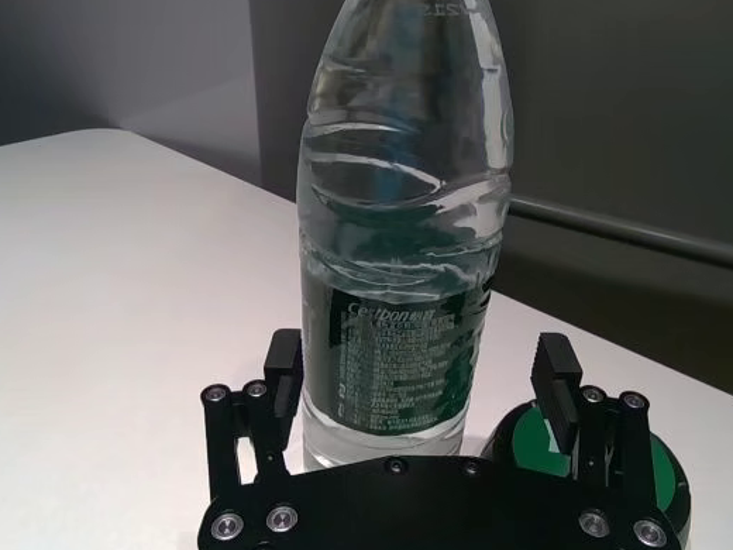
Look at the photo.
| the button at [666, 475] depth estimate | 20.7cm |
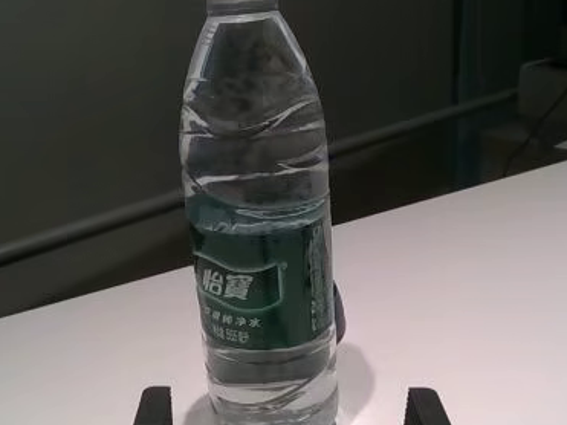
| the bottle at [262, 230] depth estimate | 23.5cm |
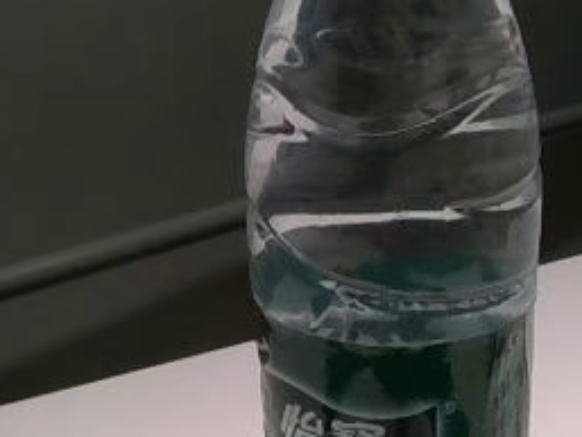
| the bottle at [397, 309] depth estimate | 16.9cm |
